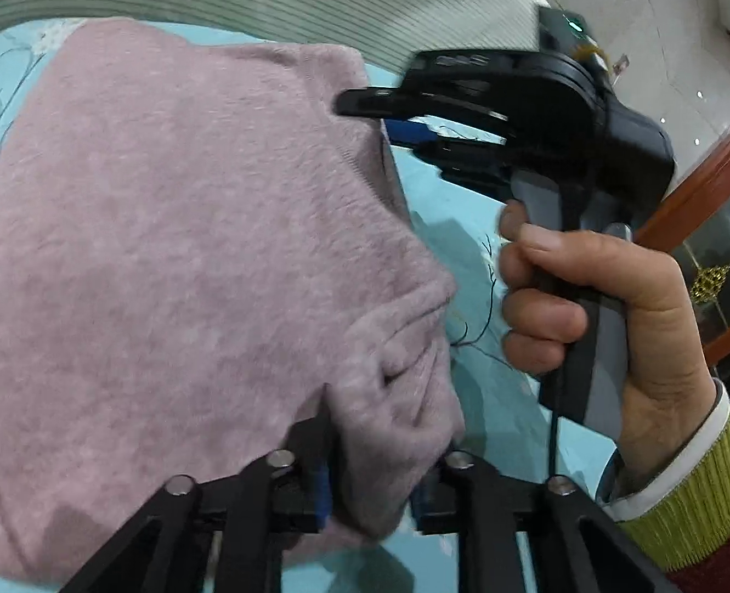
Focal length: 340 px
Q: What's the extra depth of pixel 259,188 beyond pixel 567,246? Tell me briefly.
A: Looks like 4.1 centimeters.
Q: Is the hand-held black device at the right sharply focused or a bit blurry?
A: A bit blurry
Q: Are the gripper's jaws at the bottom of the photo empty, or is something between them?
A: Fabric is bunched between them
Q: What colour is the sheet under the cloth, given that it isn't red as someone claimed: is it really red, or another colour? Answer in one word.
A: Blue
